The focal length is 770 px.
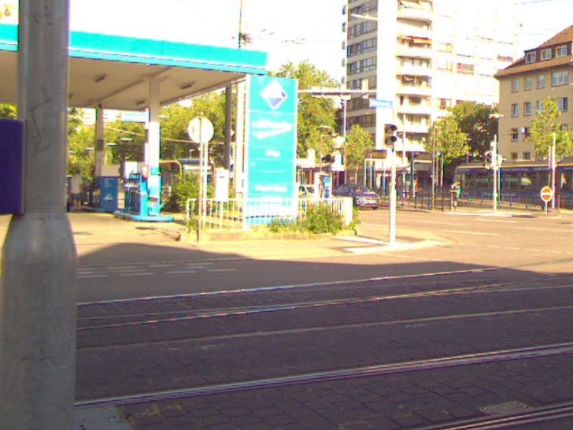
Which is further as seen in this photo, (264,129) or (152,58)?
(152,58)

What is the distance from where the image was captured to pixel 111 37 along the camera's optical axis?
22.4m

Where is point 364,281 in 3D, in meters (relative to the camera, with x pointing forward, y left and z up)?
(10.39, -1.05, -0.85)

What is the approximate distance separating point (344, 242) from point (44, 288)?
8.79 metres

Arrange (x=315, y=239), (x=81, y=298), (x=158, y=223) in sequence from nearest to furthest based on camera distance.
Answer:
(x=81, y=298) < (x=315, y=239) < (x=158, y=223)

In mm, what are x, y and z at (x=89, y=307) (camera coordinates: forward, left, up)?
(8390, 2015, -910)

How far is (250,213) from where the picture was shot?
19.9 m

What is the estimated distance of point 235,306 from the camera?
27.4 ft

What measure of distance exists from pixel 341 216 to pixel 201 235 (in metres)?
4.37

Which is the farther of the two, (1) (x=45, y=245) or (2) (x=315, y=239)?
(2) (x=315, y=239)

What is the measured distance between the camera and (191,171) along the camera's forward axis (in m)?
35.9

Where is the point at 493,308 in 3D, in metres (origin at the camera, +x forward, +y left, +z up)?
(8.09, -2.21, -0.95)

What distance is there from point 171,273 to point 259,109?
29.5 feet

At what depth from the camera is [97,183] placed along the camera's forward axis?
32437 mm

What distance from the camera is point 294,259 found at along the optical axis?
1391 cm

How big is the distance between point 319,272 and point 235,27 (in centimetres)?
2275

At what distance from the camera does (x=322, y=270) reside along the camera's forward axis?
1188 centimetres

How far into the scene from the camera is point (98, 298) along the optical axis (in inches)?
352

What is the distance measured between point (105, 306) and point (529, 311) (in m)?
4.38

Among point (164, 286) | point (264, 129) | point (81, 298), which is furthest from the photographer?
point (264, 129)

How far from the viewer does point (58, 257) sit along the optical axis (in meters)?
14.6

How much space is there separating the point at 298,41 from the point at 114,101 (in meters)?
10.1

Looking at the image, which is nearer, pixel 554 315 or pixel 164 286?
pixel 554 315
